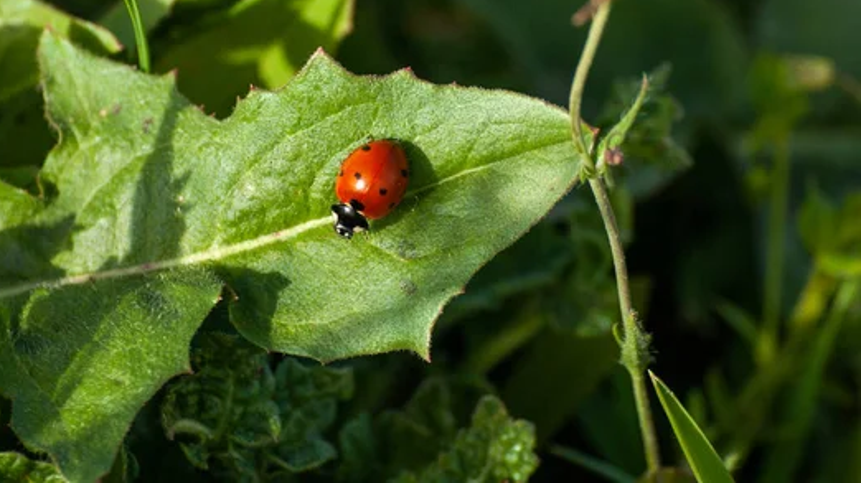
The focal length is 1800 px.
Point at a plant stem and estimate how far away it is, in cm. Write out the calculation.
Pixel: (629, 328)
Edges: (596, 177), (655, 470)
Size in pixels = sqrt((655 - 596)^2 + (470 - 177)^2) = 299 px
True size ≈ 2.3 cm
Depth = focal length * true size / size in pixels = 1800 * 2.3 / 299 = 13.8 cm
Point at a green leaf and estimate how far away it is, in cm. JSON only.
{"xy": [268, 32], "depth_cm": 16.0}
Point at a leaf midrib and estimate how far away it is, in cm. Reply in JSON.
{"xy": [225, 249], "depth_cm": 14.2}
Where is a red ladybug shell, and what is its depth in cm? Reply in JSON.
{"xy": [373, 178], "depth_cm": 13.3}
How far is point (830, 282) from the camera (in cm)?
17.1
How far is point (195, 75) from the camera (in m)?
0.158
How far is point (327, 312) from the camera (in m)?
0.138
